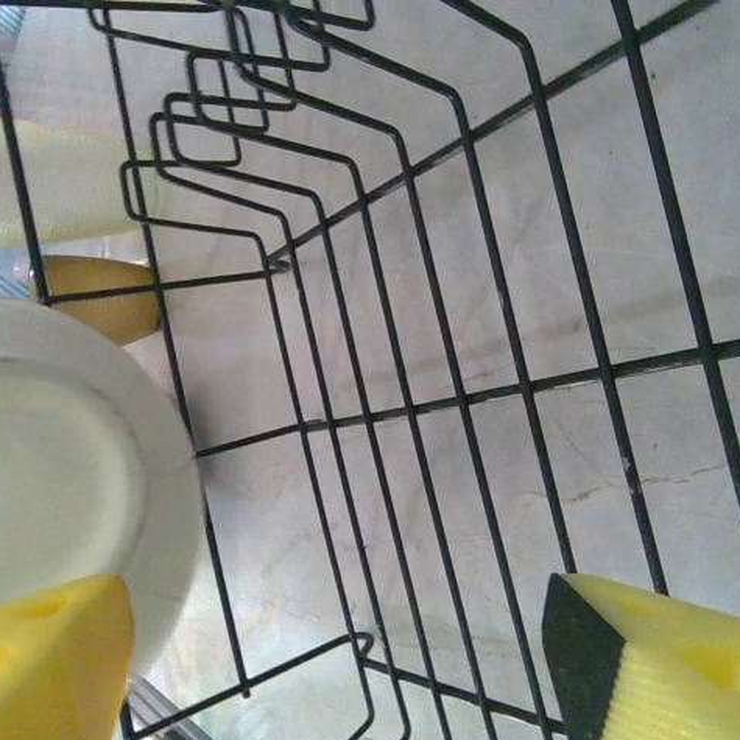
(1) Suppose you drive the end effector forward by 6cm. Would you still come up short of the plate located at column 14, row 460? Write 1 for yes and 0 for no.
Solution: 0
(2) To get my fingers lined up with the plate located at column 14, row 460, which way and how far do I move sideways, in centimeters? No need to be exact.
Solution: Just about 6cm left.
